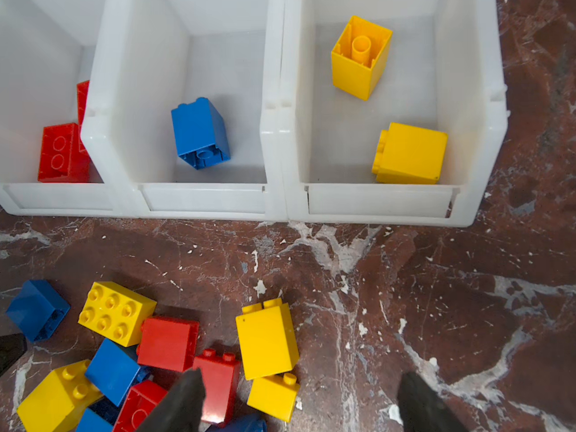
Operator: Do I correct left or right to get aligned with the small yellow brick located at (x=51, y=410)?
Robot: Left.
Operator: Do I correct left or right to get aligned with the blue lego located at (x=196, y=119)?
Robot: Left.
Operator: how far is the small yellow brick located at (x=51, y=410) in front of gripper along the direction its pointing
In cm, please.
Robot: 7.3cm.
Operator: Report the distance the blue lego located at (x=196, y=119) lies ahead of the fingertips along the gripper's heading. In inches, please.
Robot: 7.1in.
